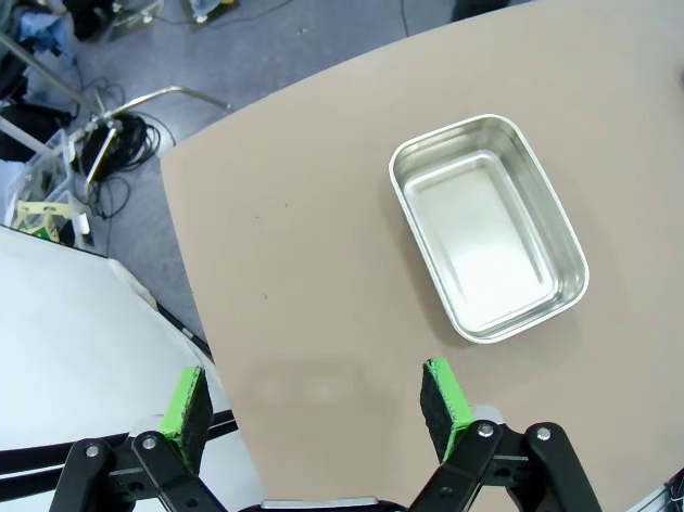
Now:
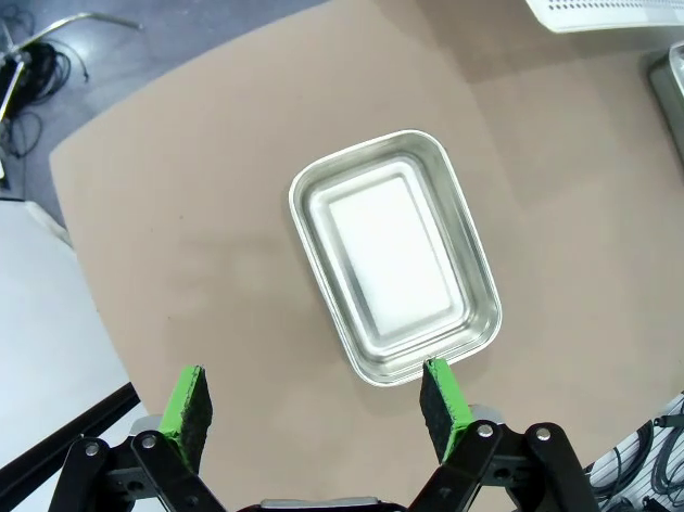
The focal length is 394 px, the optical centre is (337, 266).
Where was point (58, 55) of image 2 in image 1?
[148, 127]
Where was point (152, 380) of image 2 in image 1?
[237, 362]
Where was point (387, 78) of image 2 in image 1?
[464, 91]
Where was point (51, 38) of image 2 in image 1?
[142, 111]
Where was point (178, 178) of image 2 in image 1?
[284, 172]
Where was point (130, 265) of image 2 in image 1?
[231, 248]
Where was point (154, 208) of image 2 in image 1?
[260, 198]
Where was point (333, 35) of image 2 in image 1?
[416, 60]
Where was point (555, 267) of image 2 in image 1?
[632, 246]
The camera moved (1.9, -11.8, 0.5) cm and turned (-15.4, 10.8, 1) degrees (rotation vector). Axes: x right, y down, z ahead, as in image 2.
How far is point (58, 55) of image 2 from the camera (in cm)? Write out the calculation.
Match in image 1: (148, 127)
Lens distortion: too large to triangulate
Depth by eye ≈ 120.3 cm
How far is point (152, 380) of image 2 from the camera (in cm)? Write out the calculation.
Match in image 1: (237, 362)
Lens distortion: too large to triangulate
Depth by eye ≈ 36.1 cm
